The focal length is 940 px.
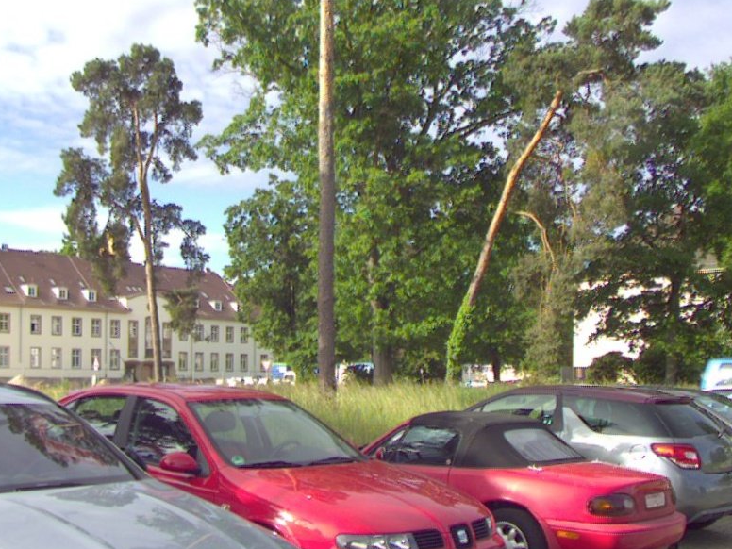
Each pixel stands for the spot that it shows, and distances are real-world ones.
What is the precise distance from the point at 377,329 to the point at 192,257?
16.0m

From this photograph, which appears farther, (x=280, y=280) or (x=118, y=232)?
(x=280, y=280)

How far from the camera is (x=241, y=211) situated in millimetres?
79004

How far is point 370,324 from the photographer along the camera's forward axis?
5353cm

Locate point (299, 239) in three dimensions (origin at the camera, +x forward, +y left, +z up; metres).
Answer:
(75.25, 5.50, 2.68)

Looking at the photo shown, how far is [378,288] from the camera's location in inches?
1922

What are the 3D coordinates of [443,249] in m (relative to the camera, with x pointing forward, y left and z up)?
(51.80, -3.95, 1.23)

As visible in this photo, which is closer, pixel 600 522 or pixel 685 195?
pixel 600 522

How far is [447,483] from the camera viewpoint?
6.14 metres

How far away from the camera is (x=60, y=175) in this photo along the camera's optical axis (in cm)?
5534

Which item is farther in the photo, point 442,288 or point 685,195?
point 685,195

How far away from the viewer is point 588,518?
684cm

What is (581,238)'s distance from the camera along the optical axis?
50574 mm

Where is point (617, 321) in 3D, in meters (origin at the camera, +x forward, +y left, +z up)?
(56.63, -14.13, -2.73)

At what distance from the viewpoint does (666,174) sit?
59.1 meters

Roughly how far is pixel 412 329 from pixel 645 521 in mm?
42147

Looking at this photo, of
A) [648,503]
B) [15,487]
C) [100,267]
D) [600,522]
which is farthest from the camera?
[100,267]

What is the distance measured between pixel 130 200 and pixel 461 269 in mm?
22023

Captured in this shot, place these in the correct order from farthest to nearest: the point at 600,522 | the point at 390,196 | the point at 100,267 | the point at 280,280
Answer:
the point at 280,280 > the point at 100,267 > the point at 390,196 > the point at 600,522

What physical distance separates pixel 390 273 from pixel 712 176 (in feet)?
69.7

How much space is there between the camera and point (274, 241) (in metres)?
75.5

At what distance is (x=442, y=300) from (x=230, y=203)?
107 ft

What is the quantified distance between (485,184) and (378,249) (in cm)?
884
